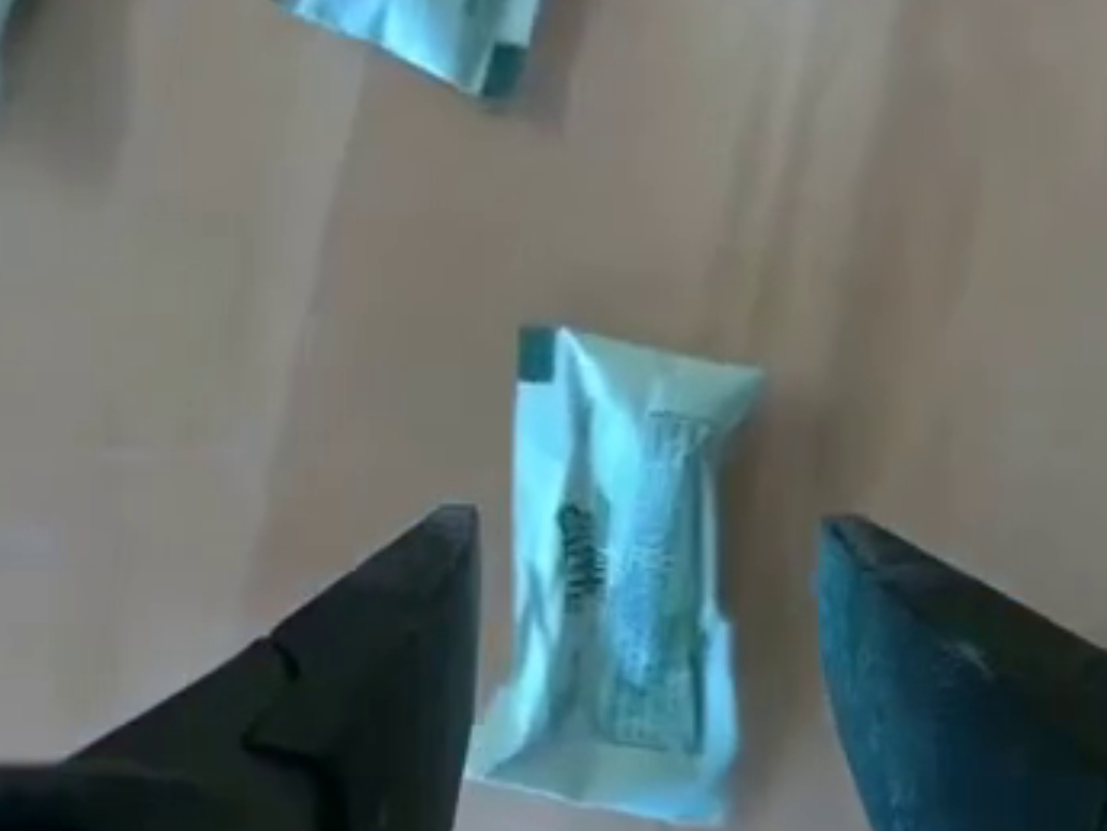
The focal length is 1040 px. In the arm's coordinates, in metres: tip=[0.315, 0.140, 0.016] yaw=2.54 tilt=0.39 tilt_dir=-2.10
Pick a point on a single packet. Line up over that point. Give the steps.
Single packet: pixel (630, 572)
Going straight down, the gripper lands at: (657, 552)
Gap right in the picture: about -0.003 m
Gap up in the picture: about -0.002 m
Picture right, in the arm's axes = (cos(yaw), sin(yaw)) = (cos(2.54), sin(2.54)) = (-0.824, 0.566)
Picture up, in the arm's axes = (-sin(yaw), cos(yaw)) = (-0.566, -0.824)
Move = gap right * picture right + gap up * picture up = -0.003 * (-0.824, 0.566) + (-0.002) * (-0.566, -0.824) = (0.004, 0.000) m
Goal = tip + move = (0.315, 0.140) + (0.004, 0.000) = (0.319, 0.140) m
Length of the move = sqrt(0.004^2 + 0.000^2) = 0.004 m
Lined up before the move (within 0.02 m)? 0.004 < 0.02, so yes
